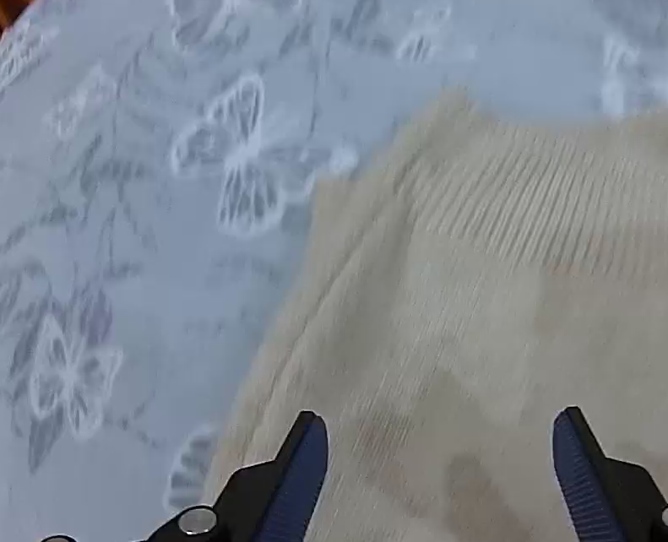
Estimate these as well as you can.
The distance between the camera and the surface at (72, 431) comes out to 242 millimetres.
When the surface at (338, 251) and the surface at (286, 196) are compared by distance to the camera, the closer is the surface at (338, 251).
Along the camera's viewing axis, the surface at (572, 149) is 241 millimetres out.
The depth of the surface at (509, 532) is 167 millimetres.
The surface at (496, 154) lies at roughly 242 millimetres from the camera.
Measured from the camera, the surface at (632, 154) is 235 millimetres away.
